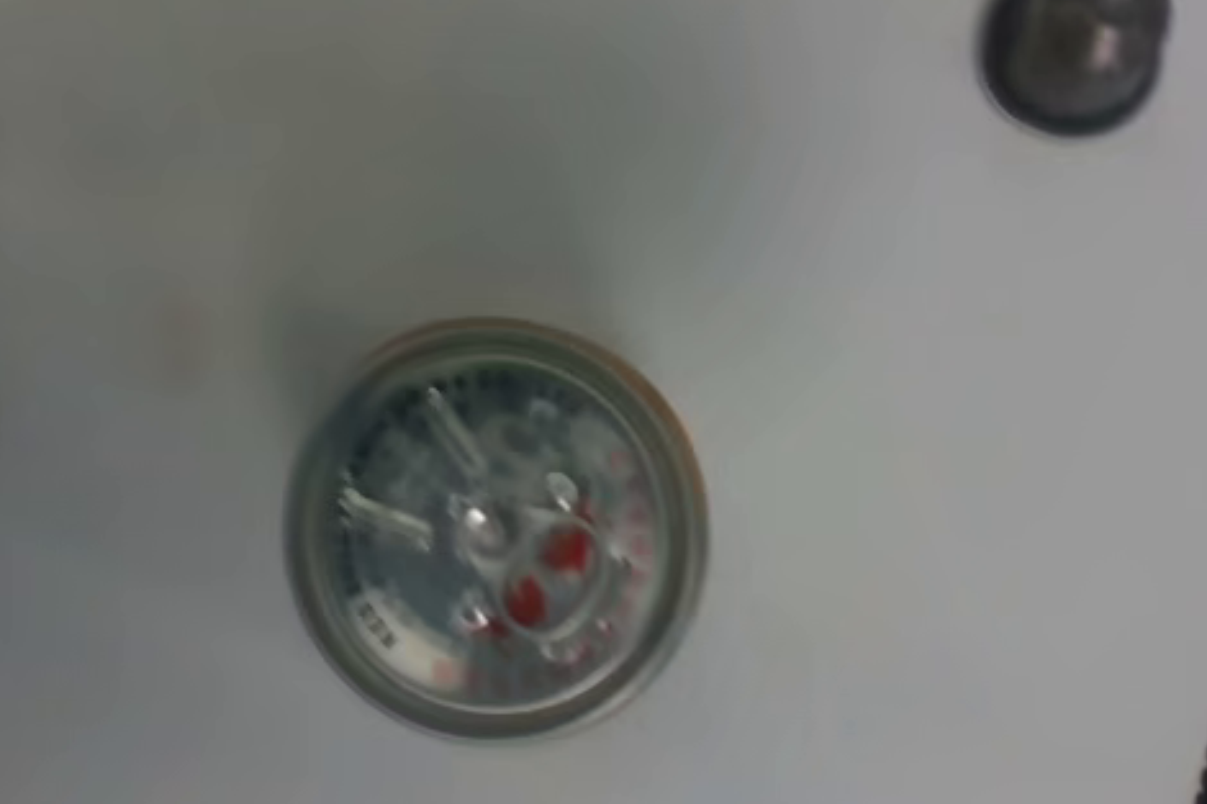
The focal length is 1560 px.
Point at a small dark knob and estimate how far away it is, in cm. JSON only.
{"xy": [1074, 39], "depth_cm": 30.1}
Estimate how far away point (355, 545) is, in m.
0.222
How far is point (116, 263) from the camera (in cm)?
31.5
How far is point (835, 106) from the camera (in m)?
0.314
